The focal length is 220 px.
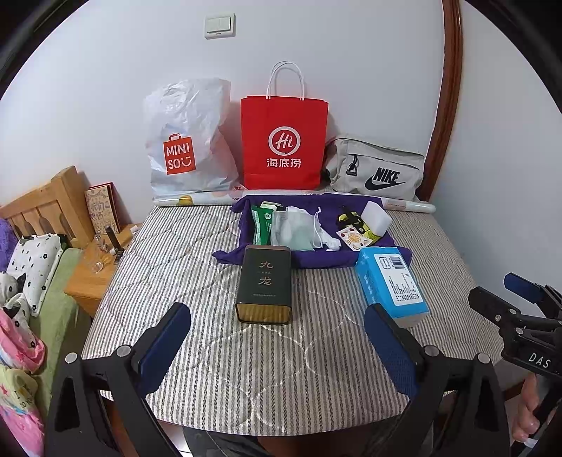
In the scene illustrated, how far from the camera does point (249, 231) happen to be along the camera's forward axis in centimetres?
44.4

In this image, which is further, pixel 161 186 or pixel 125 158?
pixel 125 158

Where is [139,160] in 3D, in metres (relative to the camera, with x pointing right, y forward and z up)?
(-0.491, 0.614, 0.300)

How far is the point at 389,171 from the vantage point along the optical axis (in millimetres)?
561

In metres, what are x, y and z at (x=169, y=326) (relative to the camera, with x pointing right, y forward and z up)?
(-0.048, 0.083, -0.036)

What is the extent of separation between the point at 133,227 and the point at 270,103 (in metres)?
0.723

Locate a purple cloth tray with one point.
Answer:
(316, 258)

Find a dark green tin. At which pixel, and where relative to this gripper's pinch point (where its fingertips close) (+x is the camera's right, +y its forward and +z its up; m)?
[265,283], offset (-0.018, 0.181, -0.022)

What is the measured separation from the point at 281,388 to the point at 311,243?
29.0 centimetres

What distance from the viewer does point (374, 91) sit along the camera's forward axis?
52.0 cm

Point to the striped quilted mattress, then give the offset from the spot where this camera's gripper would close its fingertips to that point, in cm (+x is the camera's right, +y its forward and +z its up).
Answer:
(316, 352), offset (5.9, 16.7, -12.9)

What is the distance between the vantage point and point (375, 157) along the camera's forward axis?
55.4cm

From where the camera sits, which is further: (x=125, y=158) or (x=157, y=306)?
(x=125, y=158)

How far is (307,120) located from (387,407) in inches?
24.85

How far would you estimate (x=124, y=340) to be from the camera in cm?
27.4

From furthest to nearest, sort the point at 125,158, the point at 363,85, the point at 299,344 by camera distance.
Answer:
the point at 125,158 > the point at 363,85 > the point at 299,344

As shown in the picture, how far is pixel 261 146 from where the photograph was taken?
53.7 centimetres

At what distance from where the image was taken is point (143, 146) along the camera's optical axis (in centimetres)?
58.3

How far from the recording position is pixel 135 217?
769 millimetres

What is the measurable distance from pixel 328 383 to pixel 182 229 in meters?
0.451
